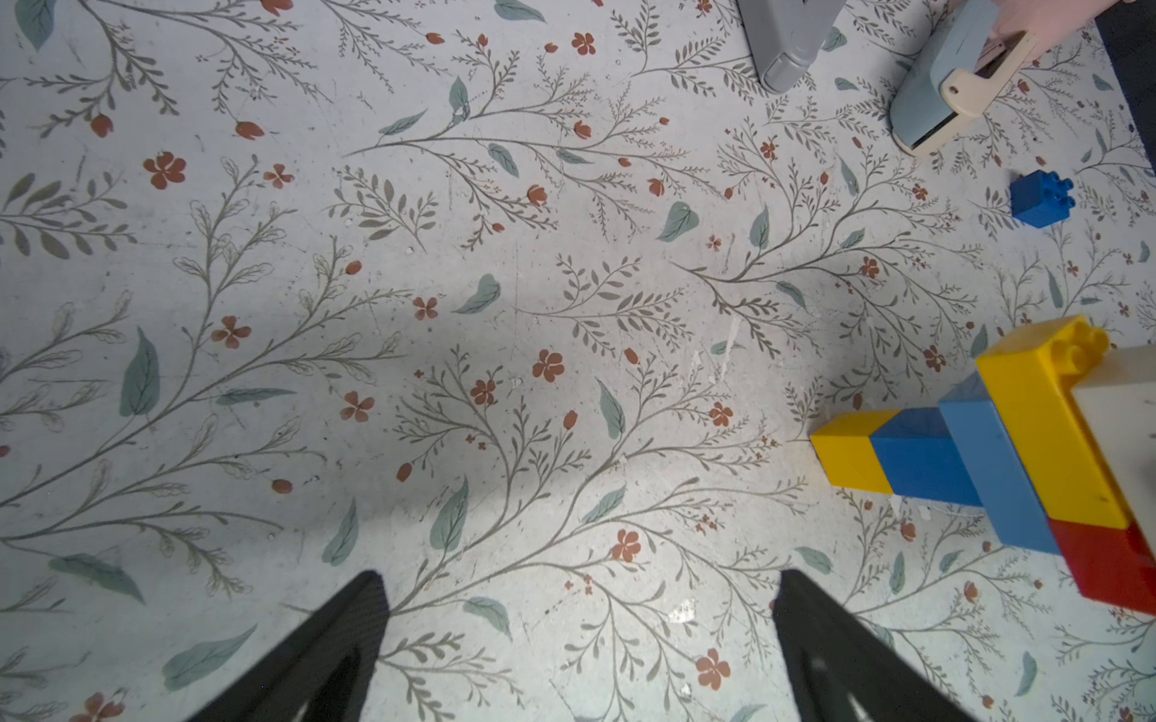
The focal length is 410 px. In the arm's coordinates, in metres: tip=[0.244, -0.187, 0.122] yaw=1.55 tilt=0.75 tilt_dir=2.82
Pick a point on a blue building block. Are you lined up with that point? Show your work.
Blue building block: pixel (981, 437)
Going straight down, the gripper lands at: (517, 526)
Offset right in the picture ≈ 0.173 m
Offset up in the picture ≈ 0.037 m
Picture right, in the arm's axes = (cos(yaw), sin(yaw)) = (cos(1.55), sin(1.55)) = (0.021, 1.000)
Picture up, in the arm's axes = (-sin(yaw), cos(yaw)) = (-1.000, 0.021)
Move = offset right × picture right + offset up × picture up = 0.173 × (0.021, 1.000) + 0.037 × (-1.000, 0.021) = (-0.033, 0.174) m
Target = tip + move = (0.244, -0.187) + (-0.033, 0.174) = (0.211, -0.013) m
Length of the move = √((-0.033)² + 0.174²) = 0.177 m
Lined up (within 0.02 m)? 0.177 ≥ 0.02, so no
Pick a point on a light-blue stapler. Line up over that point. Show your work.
Light-blue stapler: pixel (945, 96)
Going straight down, the gripper lands at: (517, 526)
Offset right in the picture ≈ 0.285 m
Offset up in the picture ≈ 0.262 m
Picture right, in the arm's axes = (cos(yaw), sin(yaw)) = (cos(1.55), sin(1.55)) = (0.021, 1.000)
Picture up, in the arm's axes = (-sin(yaw), cos(yaw)) = (-1.000, 0.021)
Move = offset right × picture right + offset up × picture up = 0.285 × (0.021, 1.000) + 0.262 × (-1.000, 0.021) = (-0.256, 0.291) m
Target = tip + move = (0.244, -0.187) + (-0.256, 0.291) = (-0.012, 0.104) m
Length of the move = √((-0.256)² + 0.291²) = 0.388 m
Lined up to begin with (within 0.02 m)? 0.388 ≥ 0.02, so no
